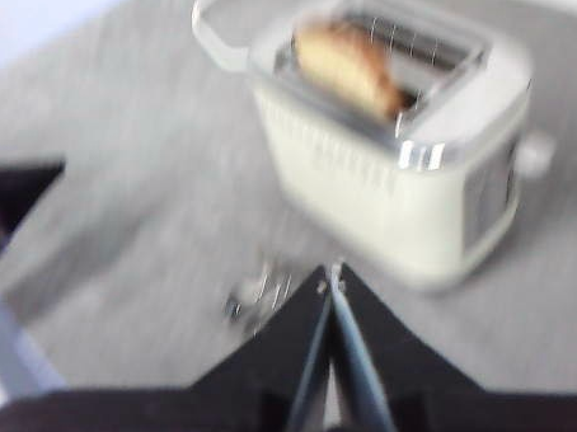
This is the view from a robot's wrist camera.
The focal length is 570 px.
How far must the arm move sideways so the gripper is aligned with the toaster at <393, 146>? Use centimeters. 4.6 cm right
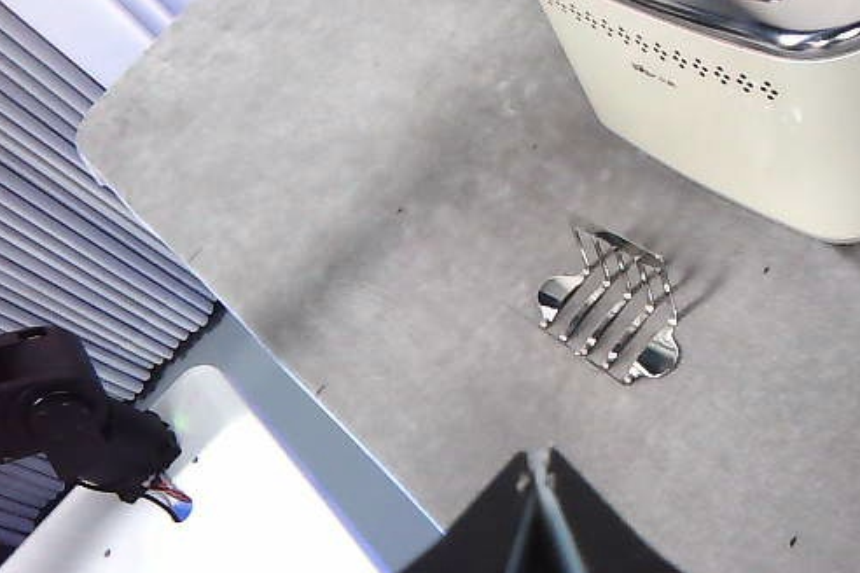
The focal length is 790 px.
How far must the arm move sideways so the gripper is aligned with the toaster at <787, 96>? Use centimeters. 11.4 cm right
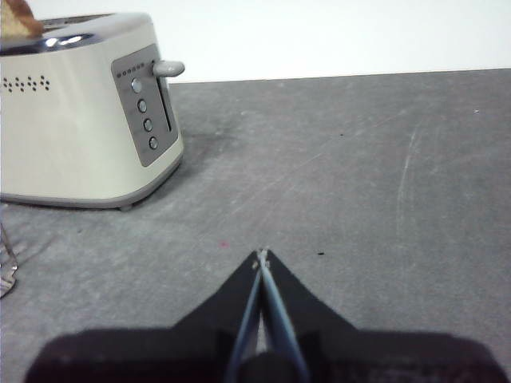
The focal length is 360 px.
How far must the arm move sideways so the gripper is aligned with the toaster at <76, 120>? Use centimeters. 17.0 cm left
